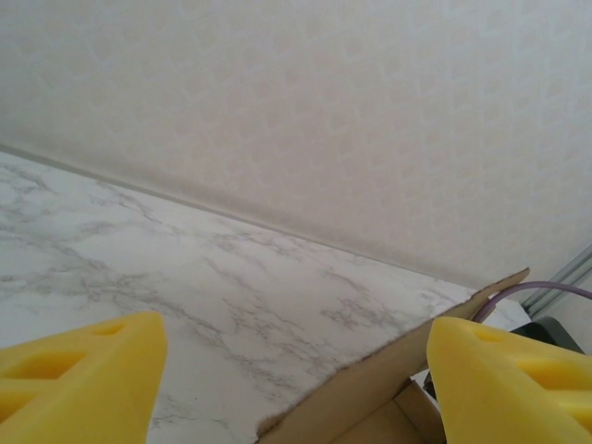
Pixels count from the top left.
Q1. Identify the one closer to the camera: the surface at <271, 351> or the surface at <28, 351>. Tell me briefly.
A1. The closer one is the surface at <28, 351>.

Q2. Identify the one closer to the camera: the surface at <488, 383> or the surface at <208, 205>. Tell me briefly.
A2. The closer one is the surface at <488, 383>.

Q3. Identify the one closer to the camera: the surface at <104, 202> or the surface at <469, 332>. Tell me briefly.
A3. The closer one is the surface at <469, 332>.

Q4. Camera-to-surface at <388, 146> range? Report lengths in millimeters. Tell me briefly.
A4. Estimated at 607mm.

Q5. From the surface at <208, 205>, how far is the surface at <388, 146>? Report lengths in millimeters. Tell me briefly.
A5. It's about 336mm.

